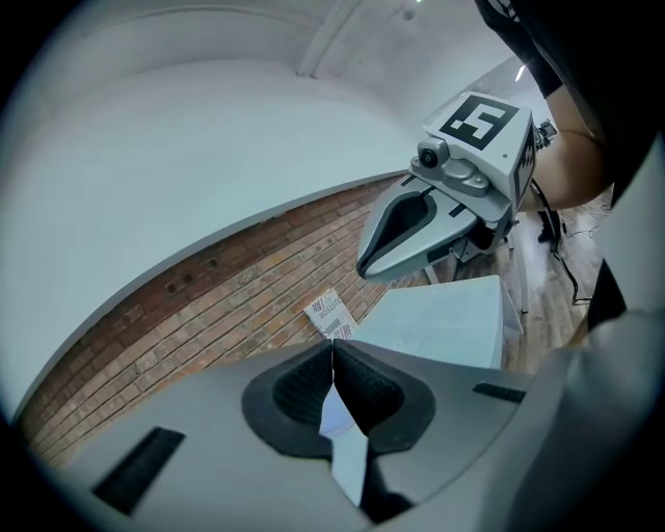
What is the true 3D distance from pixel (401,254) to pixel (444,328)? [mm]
Estimated: 513 millimetres.
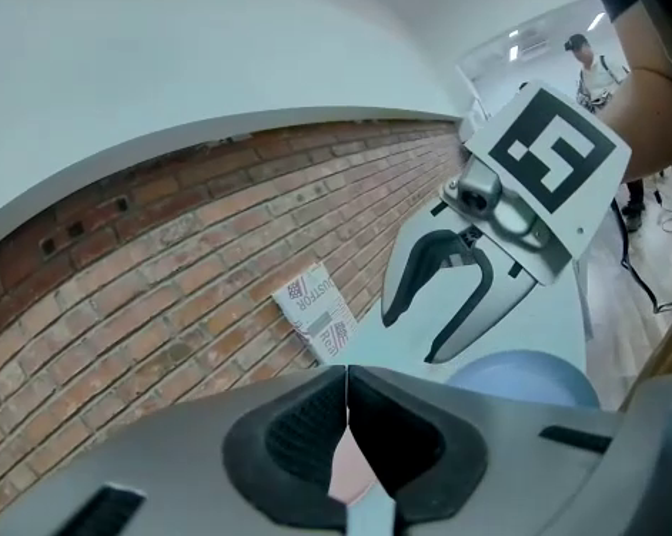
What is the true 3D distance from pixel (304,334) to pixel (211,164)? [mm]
Estimated: 522 millimetres.
